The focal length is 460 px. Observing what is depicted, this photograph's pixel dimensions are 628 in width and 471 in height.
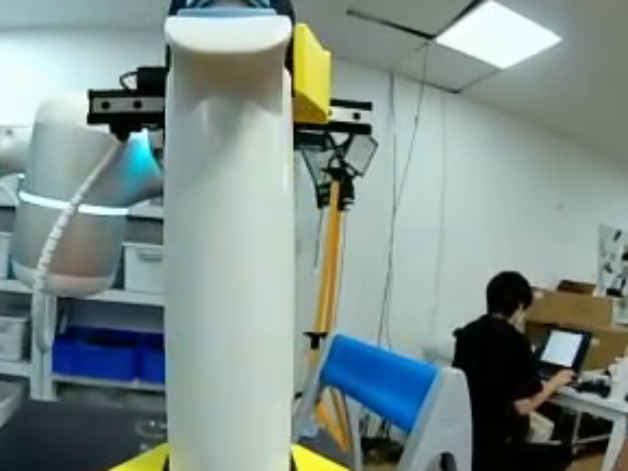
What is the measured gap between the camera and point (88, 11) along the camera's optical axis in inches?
92.72

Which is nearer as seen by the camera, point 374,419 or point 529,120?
point 374,419

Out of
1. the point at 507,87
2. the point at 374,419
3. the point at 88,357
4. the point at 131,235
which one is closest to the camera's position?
the point at 88,357

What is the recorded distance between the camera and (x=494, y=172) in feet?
11.413

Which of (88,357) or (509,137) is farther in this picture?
(509,137)

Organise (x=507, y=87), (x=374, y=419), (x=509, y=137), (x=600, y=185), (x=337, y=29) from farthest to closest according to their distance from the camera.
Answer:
(x=600, y=185)
(x=509, y=137)
(x=507, y=87)
(x=374, y=419)
(x=337, y=29)

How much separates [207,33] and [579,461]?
3.650m

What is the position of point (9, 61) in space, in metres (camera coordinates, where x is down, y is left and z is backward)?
(-1.199, 1.884, -2.336)

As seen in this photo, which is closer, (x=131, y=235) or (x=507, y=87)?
(x=131, y=235)

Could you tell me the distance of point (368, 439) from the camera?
2.868 metres

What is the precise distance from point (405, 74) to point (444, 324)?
1.827 m

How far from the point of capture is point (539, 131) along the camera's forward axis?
3.718 m

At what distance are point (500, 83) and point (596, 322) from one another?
210.0cm

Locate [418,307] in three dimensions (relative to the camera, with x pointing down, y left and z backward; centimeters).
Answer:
(48.3, -73.9, -313.5)

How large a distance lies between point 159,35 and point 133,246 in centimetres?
151.2

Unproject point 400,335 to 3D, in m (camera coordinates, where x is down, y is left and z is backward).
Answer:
(0.668, -0.609, -3.068)

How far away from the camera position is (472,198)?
337.7 cm

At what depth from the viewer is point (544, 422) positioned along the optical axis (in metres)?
2.577

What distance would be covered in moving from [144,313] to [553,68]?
10.314ft

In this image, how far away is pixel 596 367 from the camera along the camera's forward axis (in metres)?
2.642

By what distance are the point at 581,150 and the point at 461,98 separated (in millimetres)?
1543

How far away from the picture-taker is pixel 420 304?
314.2cm

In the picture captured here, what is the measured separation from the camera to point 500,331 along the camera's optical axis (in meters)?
1.807
